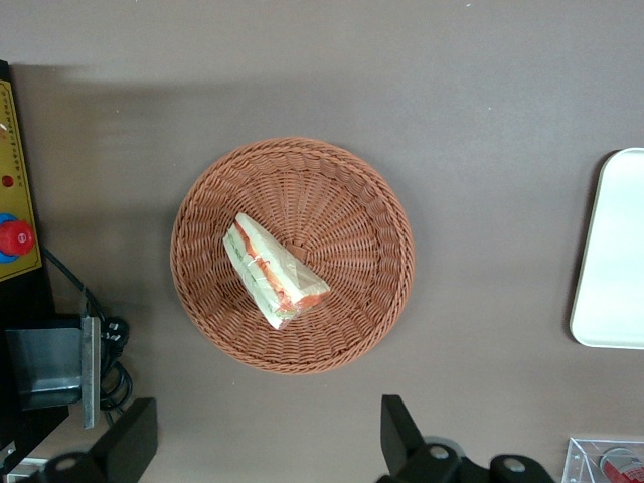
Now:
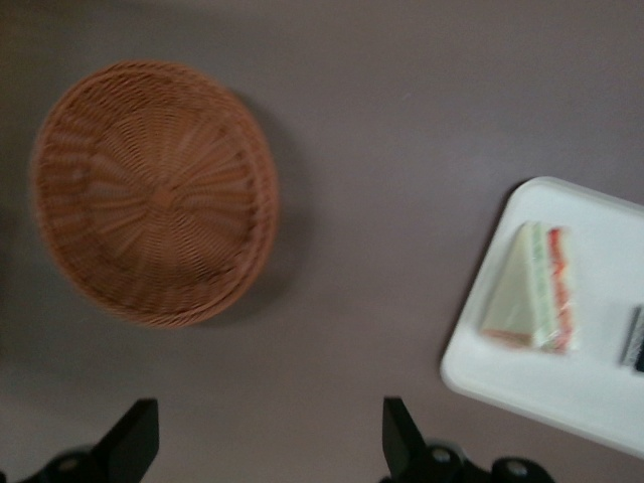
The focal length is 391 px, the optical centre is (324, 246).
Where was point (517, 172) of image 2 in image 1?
[602, 148]
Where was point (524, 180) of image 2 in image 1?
[611, 153]
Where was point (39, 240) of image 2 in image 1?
[176, 325]
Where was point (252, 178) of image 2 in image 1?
[370, 215]
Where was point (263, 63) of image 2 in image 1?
[354, 111]
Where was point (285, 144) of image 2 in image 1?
[390, 178]
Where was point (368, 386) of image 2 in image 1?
[510, 367]
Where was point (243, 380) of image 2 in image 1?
[396, 394]
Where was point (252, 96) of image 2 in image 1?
[350, 143]
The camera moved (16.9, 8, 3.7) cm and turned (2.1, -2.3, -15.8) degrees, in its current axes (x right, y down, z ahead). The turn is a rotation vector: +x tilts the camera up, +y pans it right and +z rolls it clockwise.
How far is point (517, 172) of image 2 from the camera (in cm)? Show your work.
Match in image 1: (602, 148)
Lens distortion: small
With the camera's turn undone = (602, 148) rotated by (-2.1, 2.3, 15.8) degrees = (640, 243)
Shift in x = 640 − 517 = 123 px
Pixels from centre = 640 − 324 = 316 px
Depth = (focal length × move right − pixels from centre × move ahead) / shift = (391 × 16.9 − 316 × 3.7) / 123 = (6607.9 − 1169.2) / 123 = 5438.7 / 123 = 44.2 cm
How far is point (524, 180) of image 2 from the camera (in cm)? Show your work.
Match in image 1: (611, 153)
Lens distortion: small
With the camera's turn undone = (611, 153) rotated by (-2.1, 2.3, 15.8) degrees = (648, 251)
Shift in x = 648 − 524 = 124 px
Pixels from centre = 648 − 324 = 324 px
Depth = (focal length × move right − pixels from centre × move ahead) / shift = (391 × 16.9 − 324 × 3.7) / 124 = (6607.9 − 1198.8) / 124 = 5409.1 / 124 = 43.6 cm
